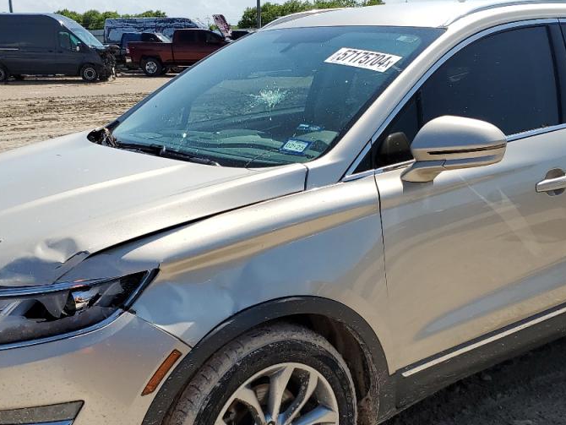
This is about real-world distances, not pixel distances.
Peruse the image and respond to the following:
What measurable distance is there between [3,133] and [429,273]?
13.4 meters

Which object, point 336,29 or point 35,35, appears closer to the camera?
point 336,29

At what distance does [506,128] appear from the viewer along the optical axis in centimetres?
363

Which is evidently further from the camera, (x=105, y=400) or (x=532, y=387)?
(x=532, y=387)

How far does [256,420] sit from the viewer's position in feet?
9.44

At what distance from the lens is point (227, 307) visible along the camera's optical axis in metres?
2.71

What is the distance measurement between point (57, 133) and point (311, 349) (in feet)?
42.1

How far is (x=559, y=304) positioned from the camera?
3.83 m

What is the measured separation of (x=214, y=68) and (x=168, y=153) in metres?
0.86

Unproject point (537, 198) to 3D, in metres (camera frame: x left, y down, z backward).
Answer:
(-1.05, -0.06, -3.61)

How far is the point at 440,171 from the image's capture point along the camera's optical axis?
3225mm

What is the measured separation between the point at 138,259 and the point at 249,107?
130 cm

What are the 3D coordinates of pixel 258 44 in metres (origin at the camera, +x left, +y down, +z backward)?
(0.12, -0.79, -4.25)

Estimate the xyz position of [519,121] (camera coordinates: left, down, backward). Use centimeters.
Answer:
(-99, -38, -369)

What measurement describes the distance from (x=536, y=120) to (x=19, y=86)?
28.2m

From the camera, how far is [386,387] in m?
3.20

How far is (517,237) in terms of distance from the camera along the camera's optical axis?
354cm

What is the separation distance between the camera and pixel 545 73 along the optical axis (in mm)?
3868

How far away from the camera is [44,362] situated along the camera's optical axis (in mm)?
2490

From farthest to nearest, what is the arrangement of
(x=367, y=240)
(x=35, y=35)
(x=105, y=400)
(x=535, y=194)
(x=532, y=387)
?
(x=35, y=35)
(x=532, y=387)
(x=535, y=194)
(x=367, y=240)
(x=105, y=400)

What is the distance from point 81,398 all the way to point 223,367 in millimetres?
441

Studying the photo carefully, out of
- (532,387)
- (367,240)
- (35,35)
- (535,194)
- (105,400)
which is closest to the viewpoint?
(105,400)

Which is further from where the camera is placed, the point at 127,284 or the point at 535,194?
the point at 535,194
